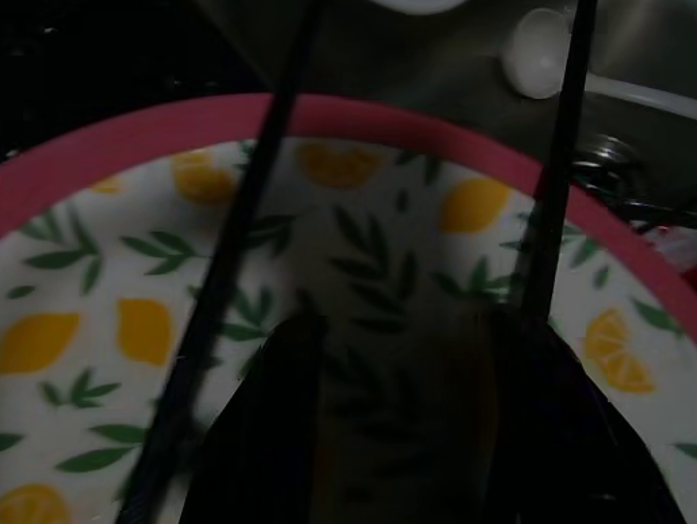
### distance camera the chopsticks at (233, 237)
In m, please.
0.127 m

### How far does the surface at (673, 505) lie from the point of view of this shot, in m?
0.067 m

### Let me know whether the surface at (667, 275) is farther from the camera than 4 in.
Yes

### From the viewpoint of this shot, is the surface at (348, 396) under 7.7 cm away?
No

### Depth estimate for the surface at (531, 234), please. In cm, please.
13.1 cm

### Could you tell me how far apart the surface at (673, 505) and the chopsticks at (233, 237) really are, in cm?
9.7 cm

